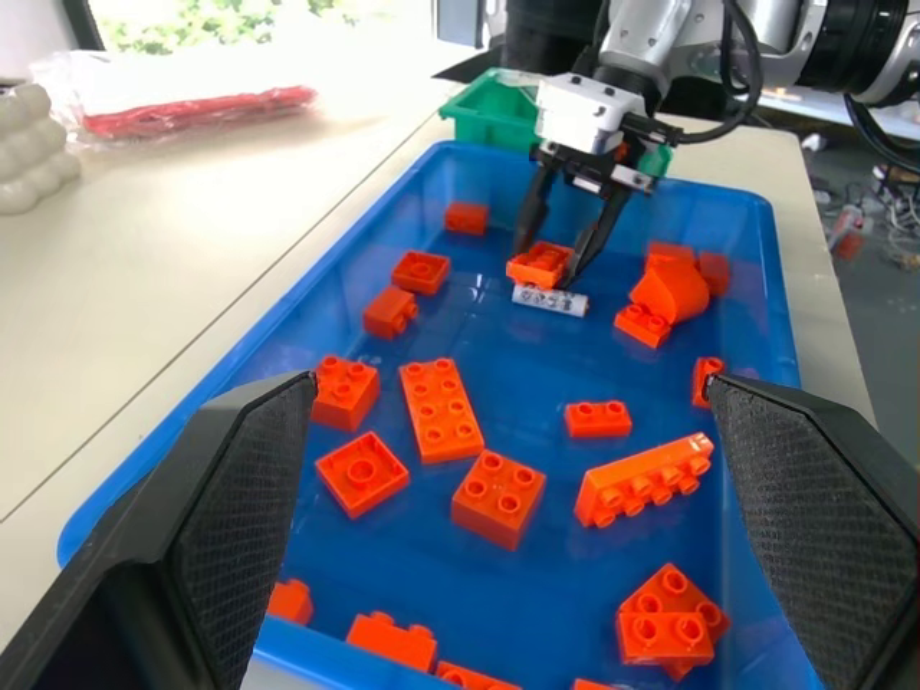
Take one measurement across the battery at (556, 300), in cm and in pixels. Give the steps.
True size ≈ 4.4 cm
Opposite edges: (514, 291), (587, 307)
Apparent size = sqrt((587 - 514)^2 + (307 - 291)^2) = 75 px
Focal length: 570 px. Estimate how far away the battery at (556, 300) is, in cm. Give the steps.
Distance = focal length * true size / apparent size = 570 * 4.4 / 75 = 33.4 cm
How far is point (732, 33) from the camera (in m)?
0.301
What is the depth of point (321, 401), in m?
0.259
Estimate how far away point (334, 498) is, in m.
0.239
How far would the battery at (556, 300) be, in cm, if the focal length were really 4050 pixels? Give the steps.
Distance = focal length * true size / apparent size = 4050 * 4.4 / 75 = 237.6 cm
